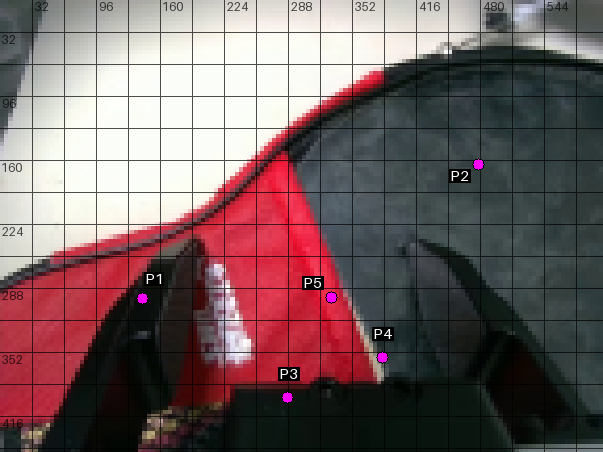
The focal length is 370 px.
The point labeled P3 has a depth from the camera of 6cm.
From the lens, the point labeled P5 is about 13cm away.
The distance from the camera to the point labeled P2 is 14cm.
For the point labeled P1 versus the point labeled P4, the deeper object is the point labeled P4.
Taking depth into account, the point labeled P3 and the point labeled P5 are 7cm apart.
